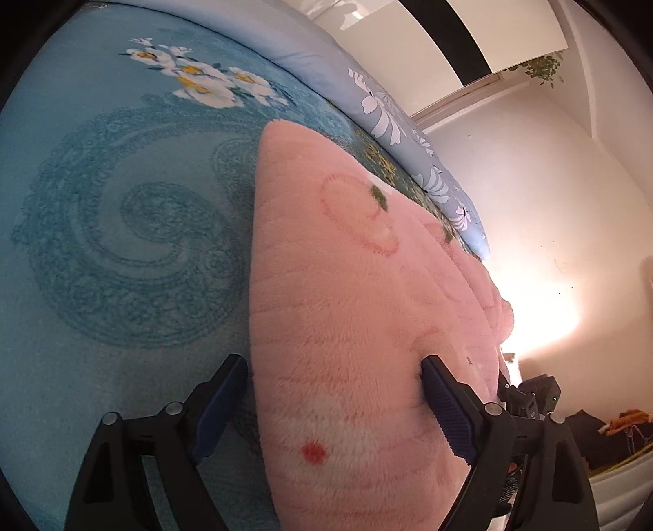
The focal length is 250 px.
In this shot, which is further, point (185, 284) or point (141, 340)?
point (185, 284)

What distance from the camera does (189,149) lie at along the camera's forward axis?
14.2 cm

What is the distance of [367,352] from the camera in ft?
0.30

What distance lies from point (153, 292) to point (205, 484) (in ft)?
0.31

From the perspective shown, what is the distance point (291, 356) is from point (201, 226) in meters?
0.10

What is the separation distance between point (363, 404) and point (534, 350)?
2.19 meters

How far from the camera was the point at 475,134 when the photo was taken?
8.251ft

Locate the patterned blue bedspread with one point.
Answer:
(106, 228)

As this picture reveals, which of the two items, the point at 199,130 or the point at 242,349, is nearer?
the point at 242,349

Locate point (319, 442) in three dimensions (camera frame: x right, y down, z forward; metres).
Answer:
(-0.004, 0.054, 0.075)

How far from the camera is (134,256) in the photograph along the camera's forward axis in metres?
0.10

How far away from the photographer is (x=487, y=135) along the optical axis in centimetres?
237.3

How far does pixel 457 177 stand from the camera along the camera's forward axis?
2.57m

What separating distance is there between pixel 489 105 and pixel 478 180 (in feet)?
5.10

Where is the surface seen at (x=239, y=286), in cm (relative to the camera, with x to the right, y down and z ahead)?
(-5.3, 0.0, 13.8)

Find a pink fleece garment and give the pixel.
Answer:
[352, 310]

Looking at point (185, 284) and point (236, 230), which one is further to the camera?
point (236, 230)

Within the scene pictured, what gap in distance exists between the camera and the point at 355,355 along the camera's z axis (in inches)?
3.50

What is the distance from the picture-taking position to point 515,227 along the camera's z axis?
1909mm
